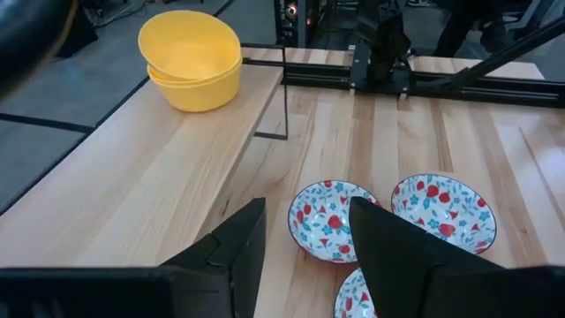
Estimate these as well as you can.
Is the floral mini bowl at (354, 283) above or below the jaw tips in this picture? below
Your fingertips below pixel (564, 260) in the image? no
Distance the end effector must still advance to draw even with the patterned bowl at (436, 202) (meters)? approximately 0.261 meters
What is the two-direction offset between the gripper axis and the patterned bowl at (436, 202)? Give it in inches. right 8.0 inches / down 5.3 inches
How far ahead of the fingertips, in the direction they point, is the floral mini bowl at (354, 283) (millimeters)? approximately 149 millimeters
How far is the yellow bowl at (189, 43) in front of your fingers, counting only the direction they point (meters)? approximately 0.317 meters
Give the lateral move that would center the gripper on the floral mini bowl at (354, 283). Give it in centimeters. right 6.5 centimeters
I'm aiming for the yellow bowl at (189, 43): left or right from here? left
